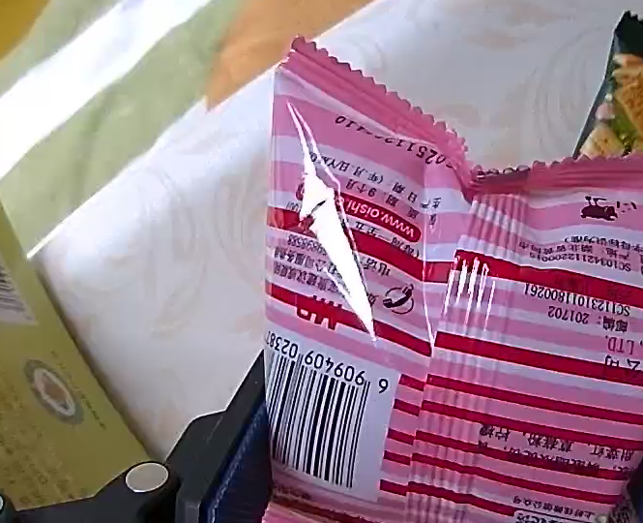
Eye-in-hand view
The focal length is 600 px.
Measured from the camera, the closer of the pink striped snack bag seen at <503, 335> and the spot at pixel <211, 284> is the pink striped snack bag seen at <503, 335>.
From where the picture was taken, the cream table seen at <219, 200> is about 20.2 cm away.
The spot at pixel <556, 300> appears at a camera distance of 8.9 cm.
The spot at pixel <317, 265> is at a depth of 10.5 cm.
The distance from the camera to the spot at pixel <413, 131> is 10.5 cm.
